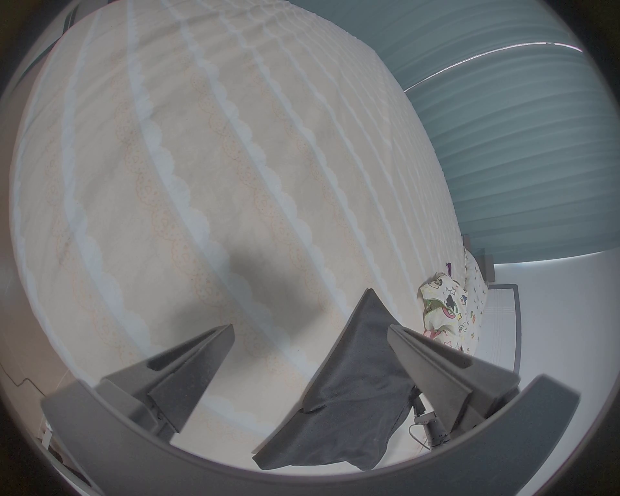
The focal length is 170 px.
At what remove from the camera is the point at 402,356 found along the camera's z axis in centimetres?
7.1

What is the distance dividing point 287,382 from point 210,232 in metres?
0.149

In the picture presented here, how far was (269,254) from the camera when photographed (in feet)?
0.454

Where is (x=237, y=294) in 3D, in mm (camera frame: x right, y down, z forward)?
(-54, 35, 119)

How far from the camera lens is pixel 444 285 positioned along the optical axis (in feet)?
1.064

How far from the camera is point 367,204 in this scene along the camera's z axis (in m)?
0.229

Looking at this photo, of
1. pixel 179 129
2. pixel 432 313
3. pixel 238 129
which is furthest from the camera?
pixel 432 313

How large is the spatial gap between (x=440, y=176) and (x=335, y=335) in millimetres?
1029

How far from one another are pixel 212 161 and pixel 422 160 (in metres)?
0.672

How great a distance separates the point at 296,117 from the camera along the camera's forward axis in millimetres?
170

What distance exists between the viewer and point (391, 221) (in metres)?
0.269

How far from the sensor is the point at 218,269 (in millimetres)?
113

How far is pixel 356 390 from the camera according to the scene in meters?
0.153

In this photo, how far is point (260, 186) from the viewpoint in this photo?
0.454ft

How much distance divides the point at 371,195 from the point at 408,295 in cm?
20.5

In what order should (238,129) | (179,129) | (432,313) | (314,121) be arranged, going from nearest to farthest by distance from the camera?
(179,129), (238,129), (314,121), (432,313)

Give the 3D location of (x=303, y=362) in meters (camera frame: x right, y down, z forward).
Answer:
(-0.005, 0.112, 0.145)

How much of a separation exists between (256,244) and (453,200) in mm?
1672

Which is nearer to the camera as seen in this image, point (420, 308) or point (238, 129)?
point (238, 129)

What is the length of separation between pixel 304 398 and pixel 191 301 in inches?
5.52

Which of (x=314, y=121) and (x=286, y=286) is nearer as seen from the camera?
(x=286, y=286)

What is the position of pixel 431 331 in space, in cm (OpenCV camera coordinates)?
(30.7, 20.8, 33.3)

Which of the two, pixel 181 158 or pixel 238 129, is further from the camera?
pixel 238 129
